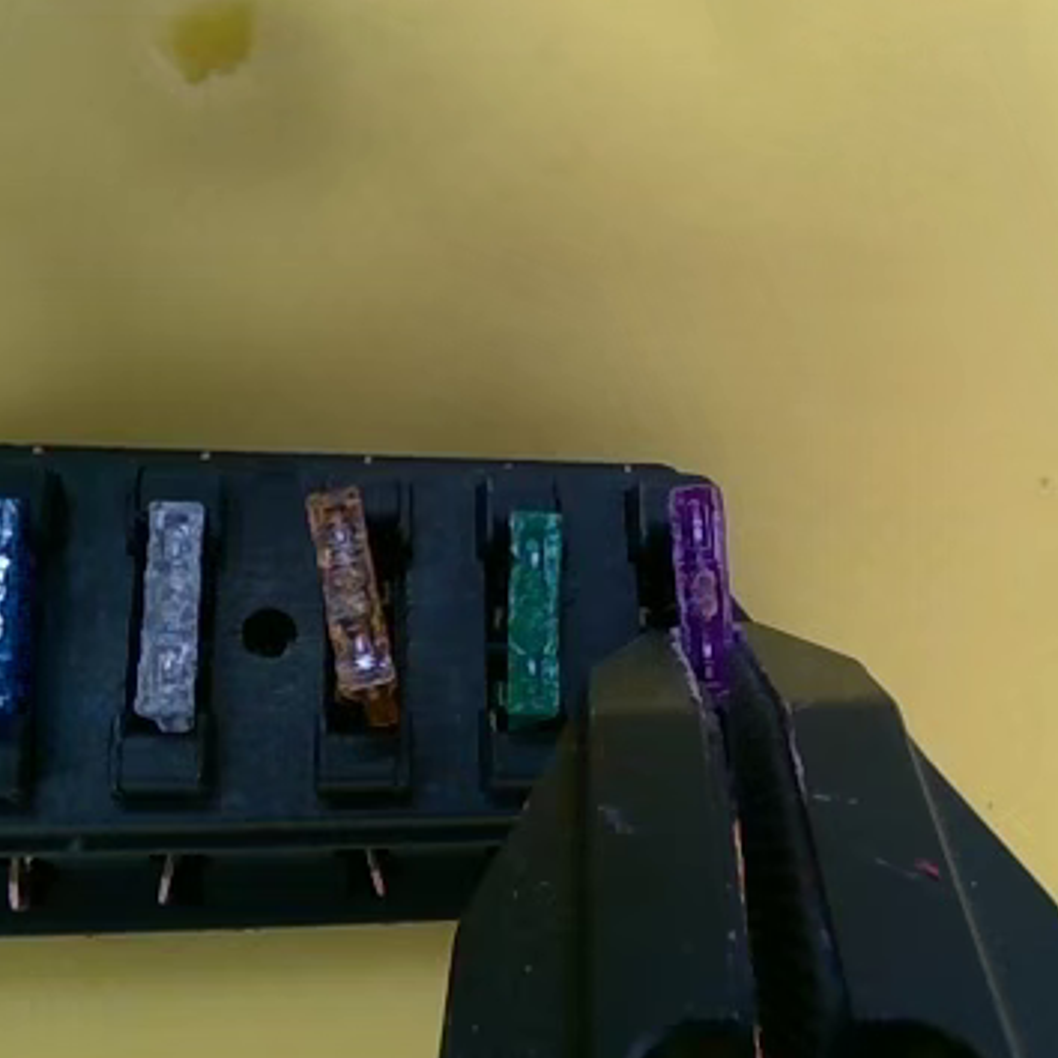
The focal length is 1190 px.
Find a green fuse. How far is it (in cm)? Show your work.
Location: (533, 697)
Edges: (531, 512), (531, 718)
Apparent span = 718 - 512 = 206 px
Real span ≈ 1.9 cm
Distance = focal length · real span / apparent span = 1190 · 1.9 / 206 = 11.0 cm
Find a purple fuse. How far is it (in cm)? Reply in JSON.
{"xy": [706, 623], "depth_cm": 10.3}
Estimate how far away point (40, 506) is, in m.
0.107
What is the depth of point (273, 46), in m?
0.149
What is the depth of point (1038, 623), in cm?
14.5
